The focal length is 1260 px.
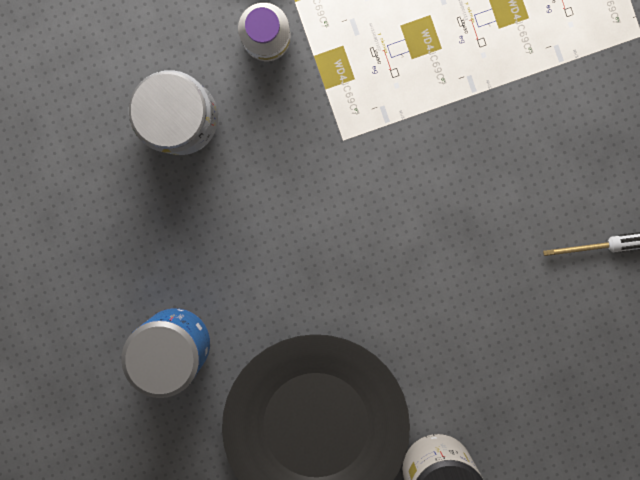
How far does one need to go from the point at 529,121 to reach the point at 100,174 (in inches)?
16.02

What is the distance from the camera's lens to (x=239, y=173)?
3.893ft

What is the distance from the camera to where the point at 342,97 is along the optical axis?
1.183m

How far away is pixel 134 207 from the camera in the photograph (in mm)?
1188

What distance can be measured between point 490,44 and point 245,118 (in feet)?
0.788

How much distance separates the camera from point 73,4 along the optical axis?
3.871 ft

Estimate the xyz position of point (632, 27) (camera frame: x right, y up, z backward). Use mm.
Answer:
(293, 199, -1181)

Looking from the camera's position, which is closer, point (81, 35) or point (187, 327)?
point (187, 327)

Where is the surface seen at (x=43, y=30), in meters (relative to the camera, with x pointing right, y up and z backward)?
(-0.259, 0.196, -1.181)

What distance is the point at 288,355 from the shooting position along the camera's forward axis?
1180mm

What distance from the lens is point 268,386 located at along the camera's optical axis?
118.7cm

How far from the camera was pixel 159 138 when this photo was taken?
1.077 metres

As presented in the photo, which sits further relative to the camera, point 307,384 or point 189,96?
point 307,384

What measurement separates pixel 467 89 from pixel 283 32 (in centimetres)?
19.0

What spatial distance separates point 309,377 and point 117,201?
24.6 cm

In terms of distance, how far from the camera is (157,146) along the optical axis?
1.079m
